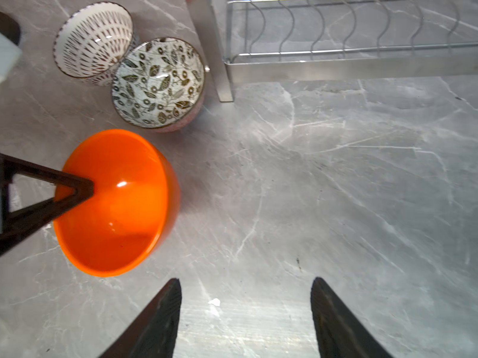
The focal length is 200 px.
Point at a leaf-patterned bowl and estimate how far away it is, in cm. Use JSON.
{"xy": [157, 88], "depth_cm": 28.5}
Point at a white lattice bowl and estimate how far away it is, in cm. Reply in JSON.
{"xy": [96, 39], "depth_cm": 30.0}
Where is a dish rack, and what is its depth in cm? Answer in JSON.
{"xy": [297, 40], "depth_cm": 29.9}
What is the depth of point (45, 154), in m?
0.299
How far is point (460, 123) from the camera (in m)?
0.249
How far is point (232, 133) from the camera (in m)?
0.276
